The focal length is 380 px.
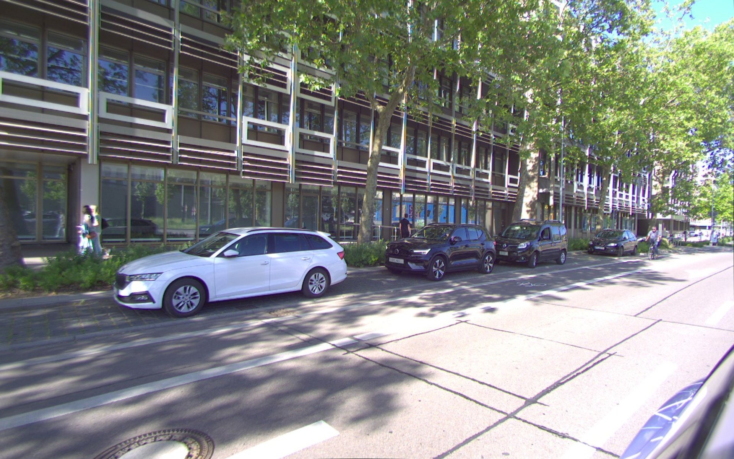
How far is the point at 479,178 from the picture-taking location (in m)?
27.7

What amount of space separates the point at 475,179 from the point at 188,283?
23.9 meters

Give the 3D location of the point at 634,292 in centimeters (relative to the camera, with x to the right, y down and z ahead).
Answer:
(648, 153, 904)

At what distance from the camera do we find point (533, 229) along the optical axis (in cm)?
1763

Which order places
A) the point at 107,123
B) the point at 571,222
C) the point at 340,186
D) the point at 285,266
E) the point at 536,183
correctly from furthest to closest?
1. the point at 571,222
2. the point at 536,183
3. the point at 340,186
4. the point at 107,123
5. the point at 285,266

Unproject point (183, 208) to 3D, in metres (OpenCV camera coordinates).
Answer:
(-10.88, -0.97, 23.07)

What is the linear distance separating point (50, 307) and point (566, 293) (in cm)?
1042

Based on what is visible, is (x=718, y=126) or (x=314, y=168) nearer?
(x=314, y=168)

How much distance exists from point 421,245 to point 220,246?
566 centimetres

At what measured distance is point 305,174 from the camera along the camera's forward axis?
19105 millimetres

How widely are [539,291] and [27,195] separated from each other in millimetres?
22600

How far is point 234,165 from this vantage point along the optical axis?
16398 millimetres

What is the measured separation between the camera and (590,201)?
3526 cm

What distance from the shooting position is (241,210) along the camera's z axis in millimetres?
25414

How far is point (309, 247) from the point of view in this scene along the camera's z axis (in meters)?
8.18

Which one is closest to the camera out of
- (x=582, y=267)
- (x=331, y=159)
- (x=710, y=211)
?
(x=582, y=267)

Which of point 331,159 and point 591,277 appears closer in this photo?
point 591,277

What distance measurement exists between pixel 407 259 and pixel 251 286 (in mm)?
4990

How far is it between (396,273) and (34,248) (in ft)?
43.4

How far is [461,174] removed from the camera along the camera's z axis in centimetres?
2615

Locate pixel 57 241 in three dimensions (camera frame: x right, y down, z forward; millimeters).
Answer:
(-12173, 636, 15155)

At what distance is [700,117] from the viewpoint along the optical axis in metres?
21.1

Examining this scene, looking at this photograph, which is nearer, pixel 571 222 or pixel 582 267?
pixel 582 267
